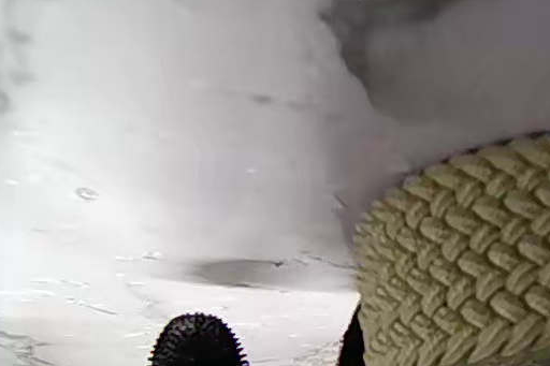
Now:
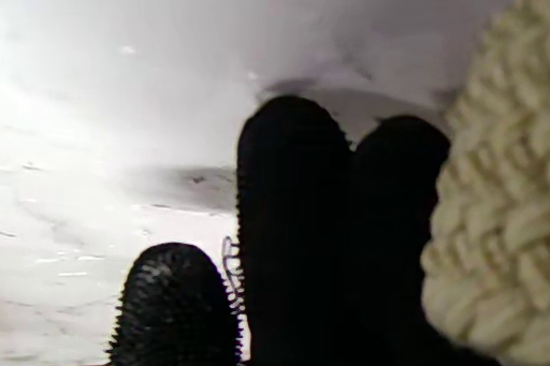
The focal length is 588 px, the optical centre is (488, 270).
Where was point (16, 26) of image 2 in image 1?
[175, 158]
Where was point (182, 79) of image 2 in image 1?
[283, 189]
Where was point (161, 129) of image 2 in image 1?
[258, 225]
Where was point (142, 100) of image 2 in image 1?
[250, 205]
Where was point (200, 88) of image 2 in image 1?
[296, 195]
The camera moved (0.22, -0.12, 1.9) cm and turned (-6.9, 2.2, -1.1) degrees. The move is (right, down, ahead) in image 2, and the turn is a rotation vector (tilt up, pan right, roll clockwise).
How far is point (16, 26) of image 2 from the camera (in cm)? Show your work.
In image 1: (175, 158)
Lens distortion: too large to triangulate
Estimated depth ≈ 6.3 cm
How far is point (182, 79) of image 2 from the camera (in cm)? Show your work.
In image 1: (283, 189)
Lens distortion: small
Without the rotation = (283, 189) rotated by (6.9, -2.2, 1.1) degrees = (254, 109)
Disparity in x = 254 - 182 = 72 px
Pixels from centre = 254 - 488 = -234 px
Depth = (focal length · move right - pixels from centre · move ahead) / disparity = (588 · 0.22 - (-234) · 1.9) / 72 = (129.36 - (-444.6)) / 72 = 573.96 / 72 = 8.0 cm
